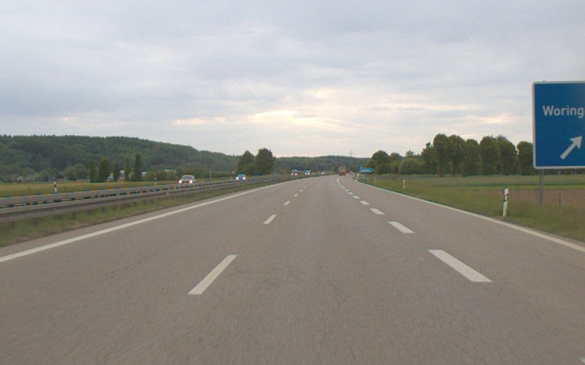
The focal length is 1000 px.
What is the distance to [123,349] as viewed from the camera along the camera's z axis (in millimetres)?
8773

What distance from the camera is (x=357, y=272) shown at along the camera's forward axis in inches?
614

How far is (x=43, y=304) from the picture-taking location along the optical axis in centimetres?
1186

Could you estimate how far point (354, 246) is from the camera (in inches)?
829

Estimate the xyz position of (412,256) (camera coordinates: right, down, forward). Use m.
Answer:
(2.27, 1.33, 18.72)

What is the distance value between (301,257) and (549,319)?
8.18 m

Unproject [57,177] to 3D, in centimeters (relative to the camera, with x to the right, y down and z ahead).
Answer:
(-1802, -35, 7767)

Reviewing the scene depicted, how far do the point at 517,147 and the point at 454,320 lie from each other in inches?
1089

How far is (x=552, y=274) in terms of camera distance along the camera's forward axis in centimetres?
1549

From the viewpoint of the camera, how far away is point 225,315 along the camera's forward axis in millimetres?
10870

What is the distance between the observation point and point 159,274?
15.2 m

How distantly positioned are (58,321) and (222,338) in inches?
81.9

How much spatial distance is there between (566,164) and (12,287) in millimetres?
27068

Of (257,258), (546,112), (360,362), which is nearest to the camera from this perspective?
(360,362)

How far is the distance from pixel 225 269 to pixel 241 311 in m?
4.75

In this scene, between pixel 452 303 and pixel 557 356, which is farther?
pixel 452 303

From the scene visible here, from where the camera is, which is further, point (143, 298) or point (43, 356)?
point (143, 298)

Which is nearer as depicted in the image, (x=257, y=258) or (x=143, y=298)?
(x=143, y=298)

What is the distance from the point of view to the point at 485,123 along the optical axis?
1480 inches

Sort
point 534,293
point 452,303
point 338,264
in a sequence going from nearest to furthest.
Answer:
point 452,303
point 534,293
point 338,264

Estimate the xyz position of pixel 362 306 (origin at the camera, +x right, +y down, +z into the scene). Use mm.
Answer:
(810, 1377, 11558)

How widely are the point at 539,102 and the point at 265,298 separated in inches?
1044

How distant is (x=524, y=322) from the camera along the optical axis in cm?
1034
